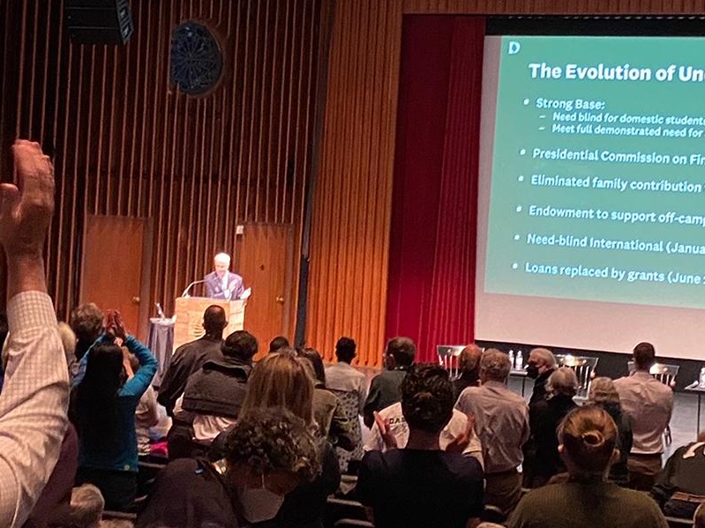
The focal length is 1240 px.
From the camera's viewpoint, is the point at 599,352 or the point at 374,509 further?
the point at 599,352

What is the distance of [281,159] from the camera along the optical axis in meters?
13.1

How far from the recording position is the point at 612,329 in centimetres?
1207

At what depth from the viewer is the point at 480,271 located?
41.2 feet

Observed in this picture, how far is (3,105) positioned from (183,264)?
7.69ft

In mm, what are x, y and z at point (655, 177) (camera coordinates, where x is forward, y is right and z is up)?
(11768, 2877, 822)

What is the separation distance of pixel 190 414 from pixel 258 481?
7.81 ft

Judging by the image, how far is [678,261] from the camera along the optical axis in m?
11.8

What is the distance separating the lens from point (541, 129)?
40.0 ft

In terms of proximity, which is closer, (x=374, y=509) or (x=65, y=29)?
(x=374, y=509)

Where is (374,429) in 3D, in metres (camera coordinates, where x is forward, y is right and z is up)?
(6.73, 0.12, -0.90)

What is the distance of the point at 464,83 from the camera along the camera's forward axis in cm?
1265

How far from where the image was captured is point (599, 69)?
39.4 ft

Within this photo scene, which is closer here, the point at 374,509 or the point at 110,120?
the point at 374,509

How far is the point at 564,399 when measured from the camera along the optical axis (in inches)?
248

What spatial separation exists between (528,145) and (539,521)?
945 cm

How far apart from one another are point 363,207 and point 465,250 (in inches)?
47.9

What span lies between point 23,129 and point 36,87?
1.41 ft

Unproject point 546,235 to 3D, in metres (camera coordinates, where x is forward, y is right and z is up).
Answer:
(12.21, 1.92, 0.28)

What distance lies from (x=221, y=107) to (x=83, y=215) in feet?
6.11

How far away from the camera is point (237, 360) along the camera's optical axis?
5.58m
